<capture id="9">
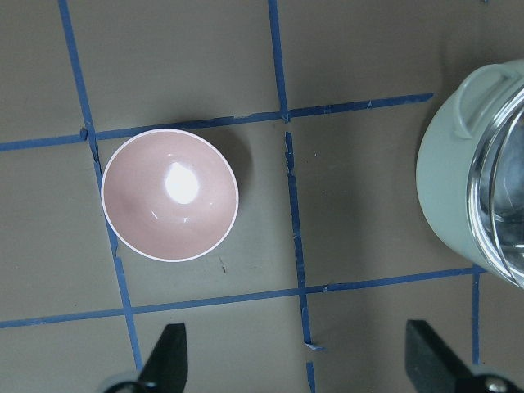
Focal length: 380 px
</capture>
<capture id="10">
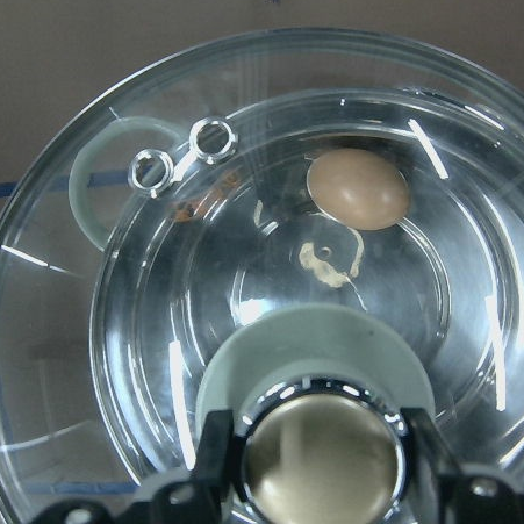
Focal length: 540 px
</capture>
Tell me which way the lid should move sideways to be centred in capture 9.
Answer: left
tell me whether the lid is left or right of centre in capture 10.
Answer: left
